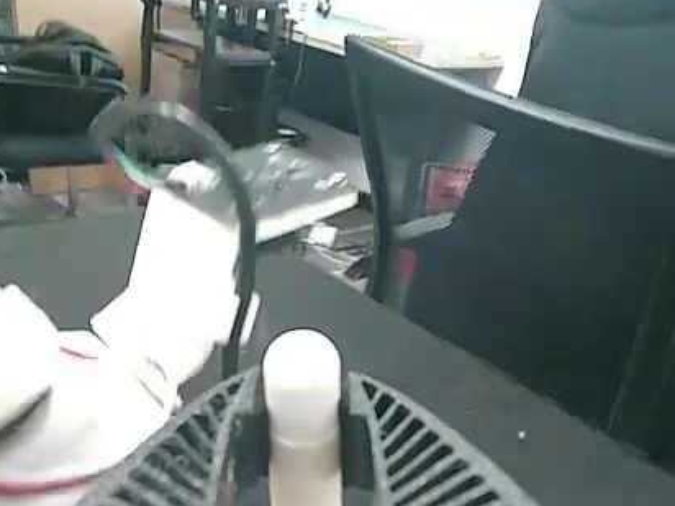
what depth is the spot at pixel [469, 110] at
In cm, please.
72.6
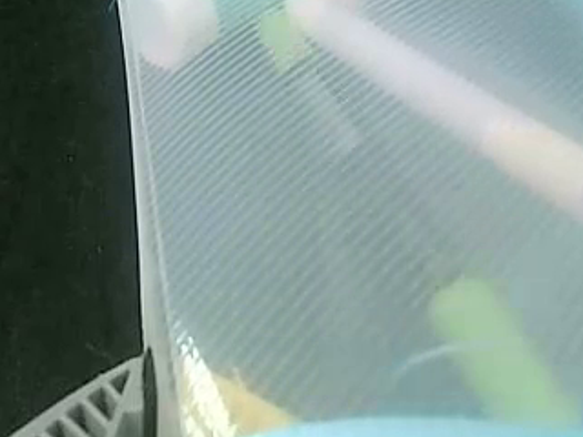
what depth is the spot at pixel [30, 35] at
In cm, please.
24.1
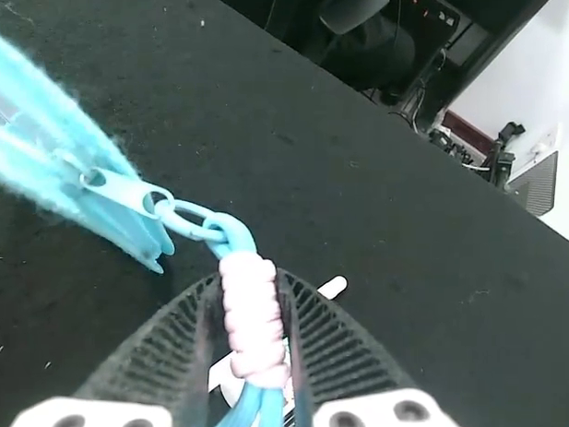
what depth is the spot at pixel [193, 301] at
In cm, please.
11.2
